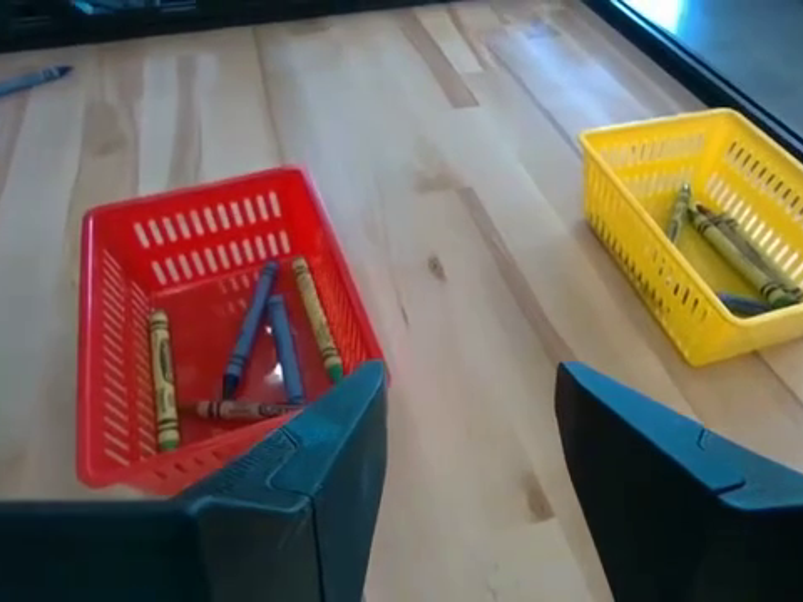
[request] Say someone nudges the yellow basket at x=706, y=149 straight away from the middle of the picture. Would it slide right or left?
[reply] Right
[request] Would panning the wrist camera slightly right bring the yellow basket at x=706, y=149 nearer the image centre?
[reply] Yes
